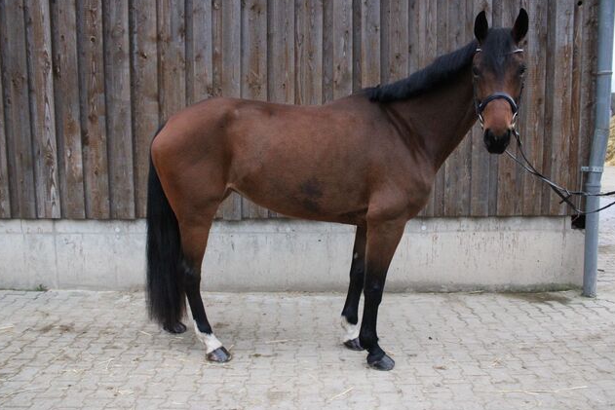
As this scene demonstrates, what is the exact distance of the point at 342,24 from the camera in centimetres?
498

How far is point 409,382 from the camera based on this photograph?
3337mm

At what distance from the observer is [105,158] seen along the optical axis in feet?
16.5

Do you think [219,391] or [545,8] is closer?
[219,391]

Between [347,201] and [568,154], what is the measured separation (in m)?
2.77

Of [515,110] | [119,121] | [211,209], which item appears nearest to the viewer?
[515,110]

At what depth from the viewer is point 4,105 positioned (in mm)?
5006

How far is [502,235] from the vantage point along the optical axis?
5.25 meters

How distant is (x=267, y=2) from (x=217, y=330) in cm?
302

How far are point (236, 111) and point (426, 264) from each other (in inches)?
101

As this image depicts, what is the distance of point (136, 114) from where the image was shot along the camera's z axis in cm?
503

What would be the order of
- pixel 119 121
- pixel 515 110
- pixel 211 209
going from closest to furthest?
pixel 515 110, pixel 211 209, pixel 119 121

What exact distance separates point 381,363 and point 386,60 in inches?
114

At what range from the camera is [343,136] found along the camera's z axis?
3.67 metres

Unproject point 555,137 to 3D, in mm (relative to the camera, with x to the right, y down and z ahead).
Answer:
(2418, -657, 5161)

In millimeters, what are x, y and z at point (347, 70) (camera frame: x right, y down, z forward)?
(380, -1281, 5028)

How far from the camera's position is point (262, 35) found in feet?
16.3

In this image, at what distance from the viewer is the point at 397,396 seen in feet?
10.3

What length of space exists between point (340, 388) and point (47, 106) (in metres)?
3.78

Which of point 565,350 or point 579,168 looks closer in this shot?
point 565,350

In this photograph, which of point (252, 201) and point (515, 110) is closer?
point (515, 110)

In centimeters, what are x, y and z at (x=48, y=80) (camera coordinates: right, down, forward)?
(-244, -117, 496)

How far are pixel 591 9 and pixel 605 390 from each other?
362 centimetres
